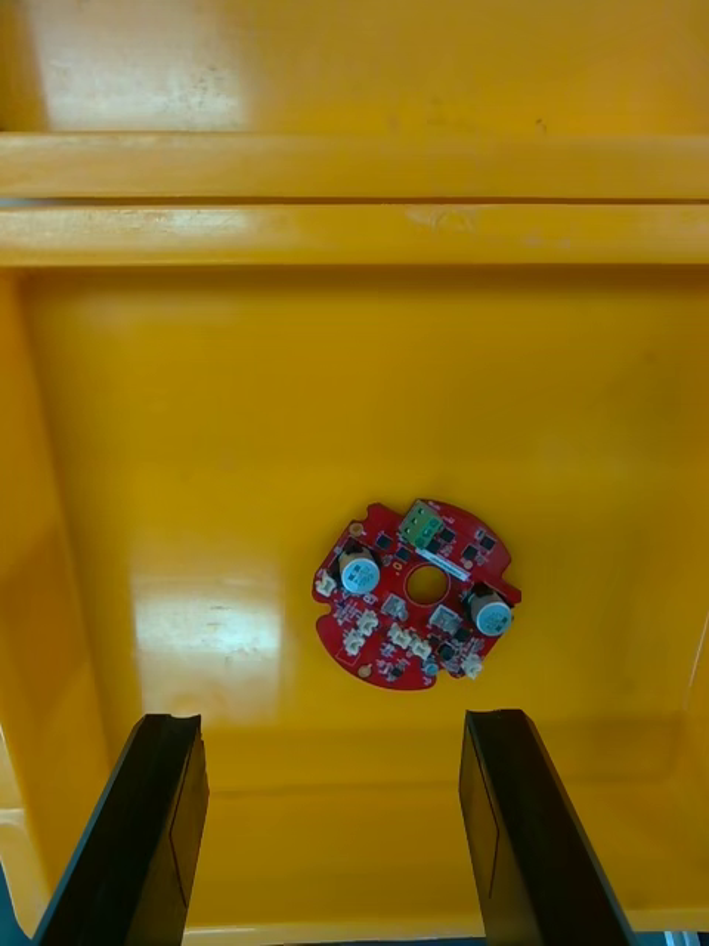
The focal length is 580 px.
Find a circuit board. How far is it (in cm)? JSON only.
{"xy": [415, 594], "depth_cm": 26.3}
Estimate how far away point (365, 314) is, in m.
0.224
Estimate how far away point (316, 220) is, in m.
0.153
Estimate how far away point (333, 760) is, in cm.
30.4
